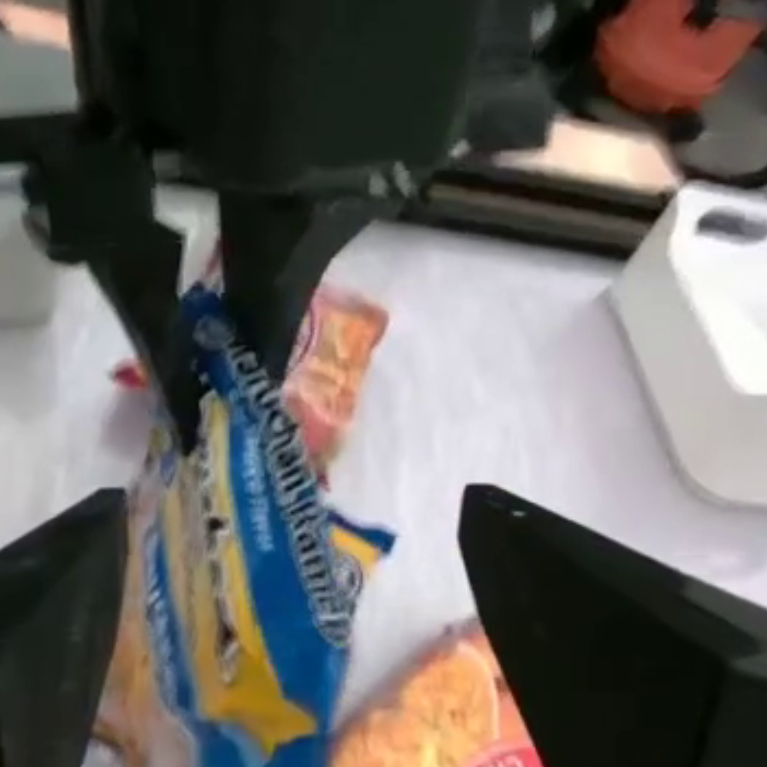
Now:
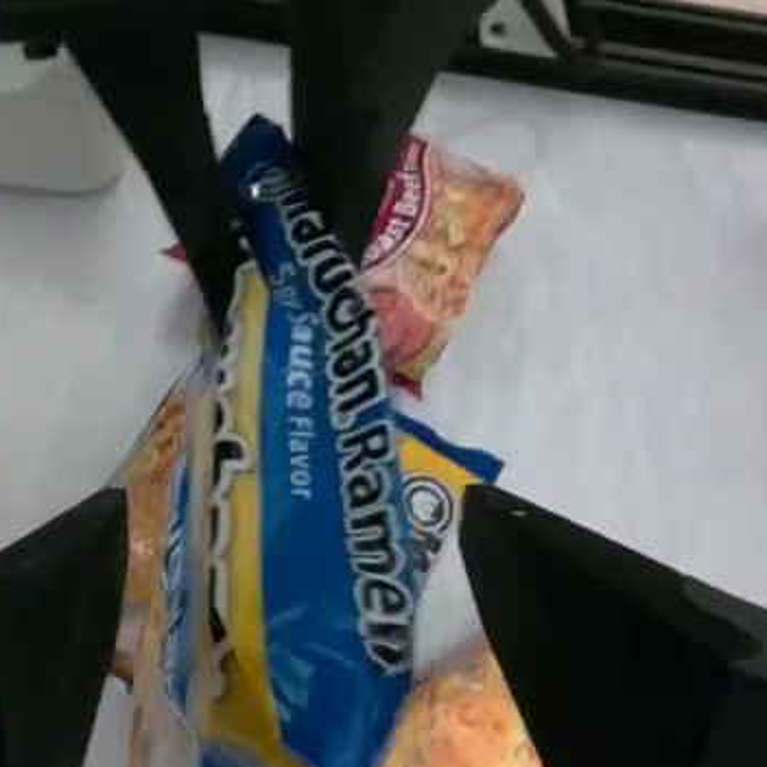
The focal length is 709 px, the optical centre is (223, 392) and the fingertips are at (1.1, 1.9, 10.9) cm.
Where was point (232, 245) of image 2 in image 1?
[193, 379]
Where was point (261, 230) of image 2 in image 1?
[211, 366]
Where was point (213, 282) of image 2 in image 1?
[179, 406]
